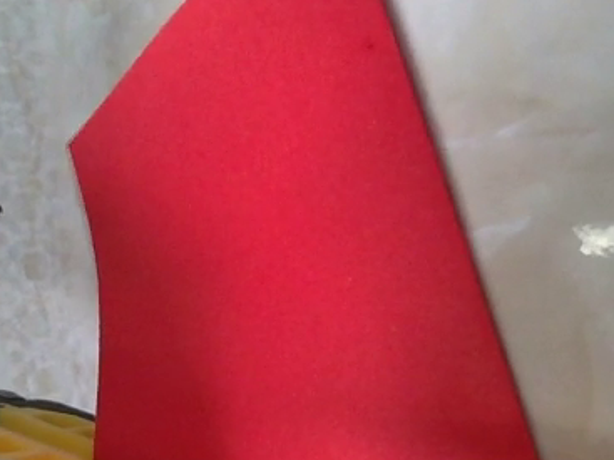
Relative to the camera, pixel column 225, row 368 sits at a depth of 5 inches.
In this photo, of pixel column 66, row 99 and the flat red paper located at column 281, row 253, the more distant one is pixel column 66, row 99.
By my estimate, pixel column 228, row 335 is 5 inches from the camera.
Relative to the camera, pixel column 117, row 37 sits at a depth of 8 inches.
Comparing pixel column 265, row 313 and pixel column 409, row 296, the more distant object is pixel column 265, row 313.
Pixel column 52, row 77 is at a depth of 11 inches.
